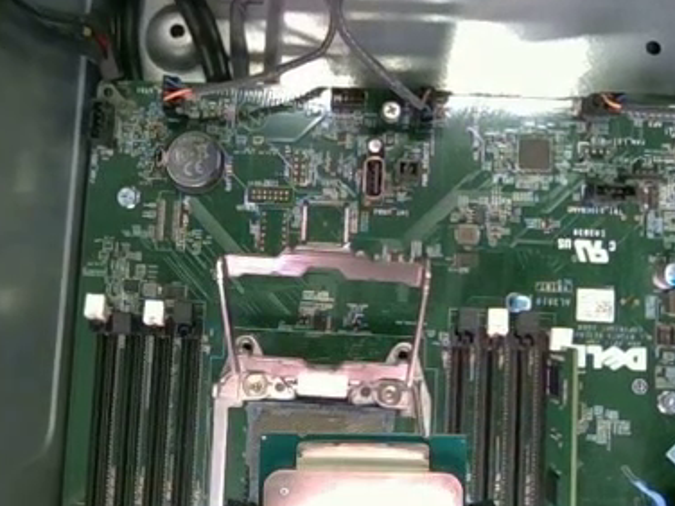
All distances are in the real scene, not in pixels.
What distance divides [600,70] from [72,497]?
25.1 centimetres

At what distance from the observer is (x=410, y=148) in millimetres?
258

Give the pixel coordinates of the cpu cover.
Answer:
(318, 268)

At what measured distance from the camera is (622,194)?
248mm

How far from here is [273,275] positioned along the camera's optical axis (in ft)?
0.837

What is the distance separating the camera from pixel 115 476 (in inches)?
9.74

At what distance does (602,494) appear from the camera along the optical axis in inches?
9.75

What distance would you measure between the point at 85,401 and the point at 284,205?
0.100 meters

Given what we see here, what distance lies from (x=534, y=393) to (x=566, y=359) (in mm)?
24

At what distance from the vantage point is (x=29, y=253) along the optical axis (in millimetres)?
222

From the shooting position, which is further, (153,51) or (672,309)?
(153,51)

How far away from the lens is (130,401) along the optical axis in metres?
0.250

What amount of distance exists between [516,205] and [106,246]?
149mm

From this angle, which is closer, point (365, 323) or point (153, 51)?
point (365, 323)

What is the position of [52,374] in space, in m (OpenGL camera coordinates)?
(-0.099, -0.042, -0.246)

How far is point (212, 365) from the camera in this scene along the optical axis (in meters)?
0.252

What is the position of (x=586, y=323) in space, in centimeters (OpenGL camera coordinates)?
(8.7, -2.5, -25.2)
